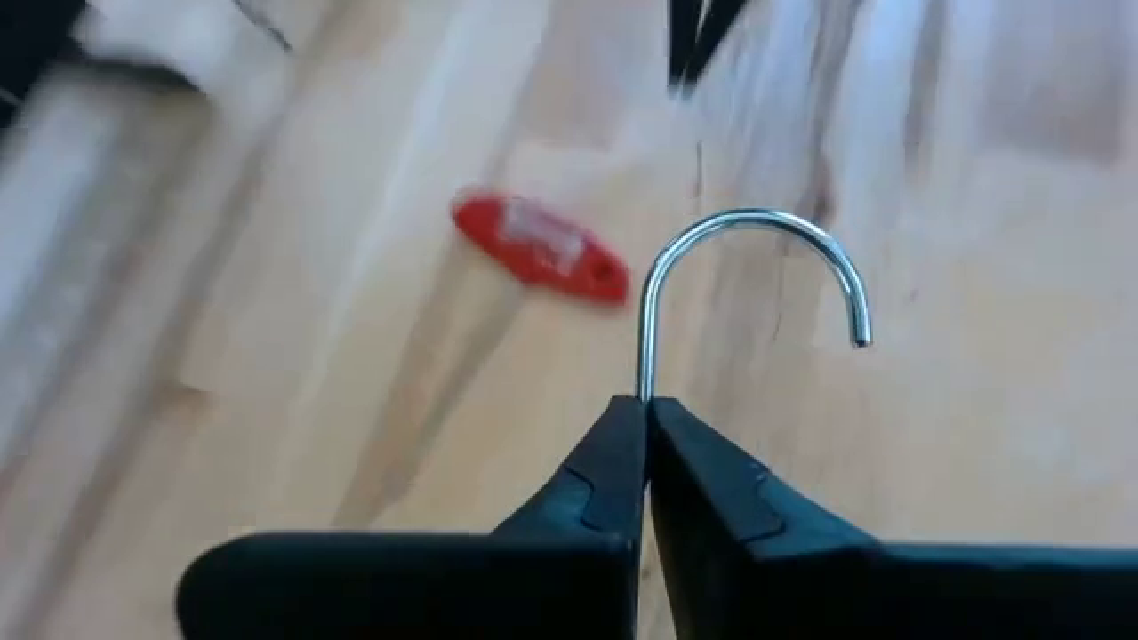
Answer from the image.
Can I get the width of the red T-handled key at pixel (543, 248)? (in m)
approximately 0.026 m
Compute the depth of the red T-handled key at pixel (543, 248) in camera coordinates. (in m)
approximately 0.206 m
